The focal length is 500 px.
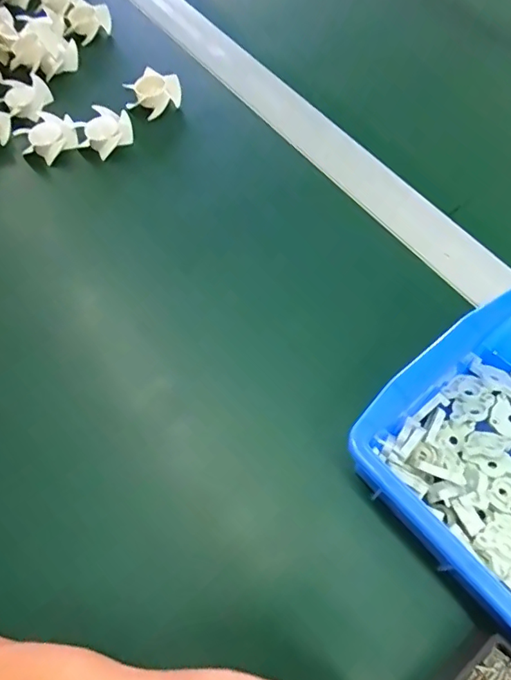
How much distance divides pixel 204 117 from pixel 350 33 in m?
1.053

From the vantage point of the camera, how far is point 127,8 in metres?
0.459

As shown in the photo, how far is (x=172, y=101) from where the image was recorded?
409 mm

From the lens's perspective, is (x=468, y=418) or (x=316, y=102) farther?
(x=316, y=102)

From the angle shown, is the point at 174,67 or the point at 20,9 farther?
the point at 20,9

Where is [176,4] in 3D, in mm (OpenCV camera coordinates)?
(-77, -328, 491)

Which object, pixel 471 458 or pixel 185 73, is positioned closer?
pixel 471 458

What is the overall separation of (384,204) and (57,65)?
0.989 feet

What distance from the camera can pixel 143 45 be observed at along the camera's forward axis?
44.3cm

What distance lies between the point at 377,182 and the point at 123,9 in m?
0.283

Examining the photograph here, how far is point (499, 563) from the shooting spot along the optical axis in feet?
0.770

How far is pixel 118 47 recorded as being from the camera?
17.83 inches

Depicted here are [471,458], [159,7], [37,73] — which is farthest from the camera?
[159,7]

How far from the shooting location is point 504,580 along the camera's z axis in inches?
9.13

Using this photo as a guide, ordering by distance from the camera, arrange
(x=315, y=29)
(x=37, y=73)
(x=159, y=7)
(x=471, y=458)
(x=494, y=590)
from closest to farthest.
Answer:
(x=494, y=590)
(x=471, y=458)
(x=37, y=73)
(x=159, y=7)
(x=315, y=29)

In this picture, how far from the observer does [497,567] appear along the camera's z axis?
0.234m

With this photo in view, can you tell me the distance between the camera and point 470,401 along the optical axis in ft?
0.954

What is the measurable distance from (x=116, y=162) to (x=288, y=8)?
106.2 centimetres

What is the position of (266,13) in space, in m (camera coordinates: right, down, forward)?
(0.026, -0.797, 1.223)

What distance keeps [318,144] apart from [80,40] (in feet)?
0.752

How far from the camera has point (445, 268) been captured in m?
0.399

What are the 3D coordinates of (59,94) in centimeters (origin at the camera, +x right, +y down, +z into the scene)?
(-17.0, -21.4, 43.6)

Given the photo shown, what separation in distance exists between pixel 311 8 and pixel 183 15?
35.34 inches
